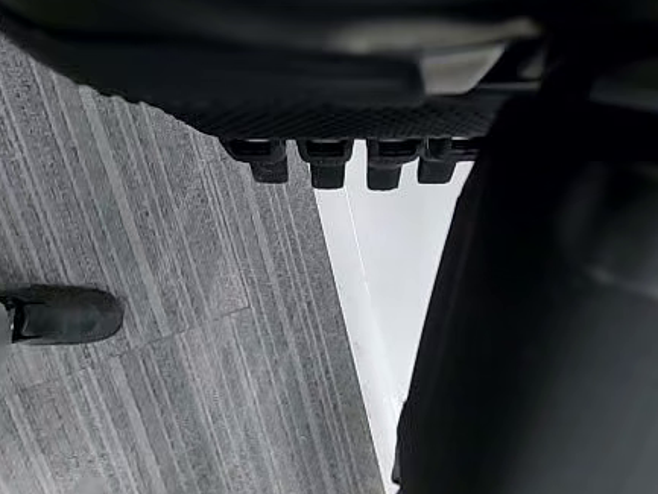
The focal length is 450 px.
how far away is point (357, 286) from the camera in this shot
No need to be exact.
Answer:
approx. 71 centimetres
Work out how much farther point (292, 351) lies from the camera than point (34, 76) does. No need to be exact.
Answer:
approx. 20 centimetres
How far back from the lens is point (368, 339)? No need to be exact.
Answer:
approx. 73 centimetres
